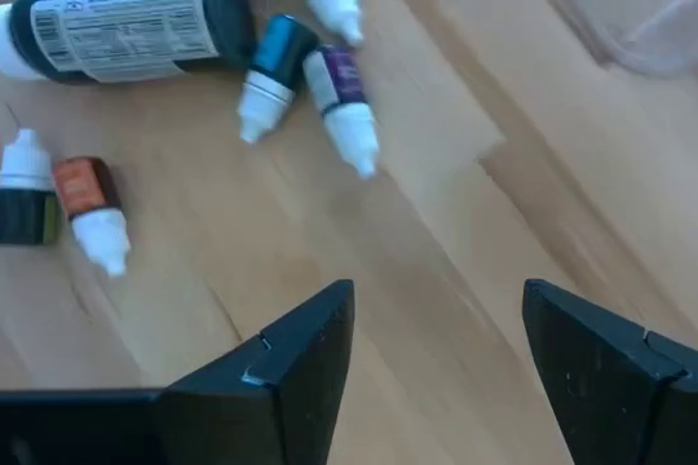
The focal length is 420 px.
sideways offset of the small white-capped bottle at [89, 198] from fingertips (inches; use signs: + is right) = -5
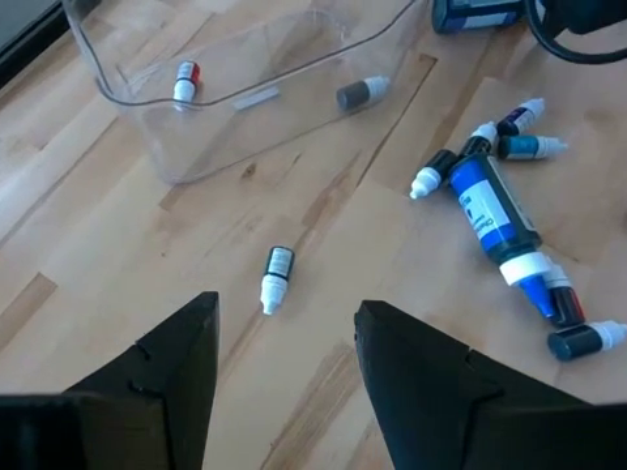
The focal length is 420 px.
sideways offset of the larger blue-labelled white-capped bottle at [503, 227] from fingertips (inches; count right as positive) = 6
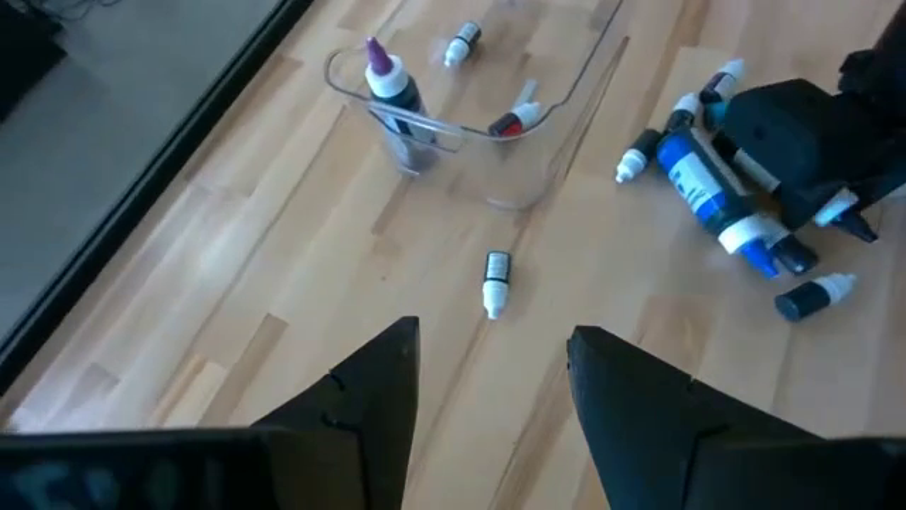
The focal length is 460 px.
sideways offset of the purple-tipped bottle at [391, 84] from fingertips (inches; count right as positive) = -2
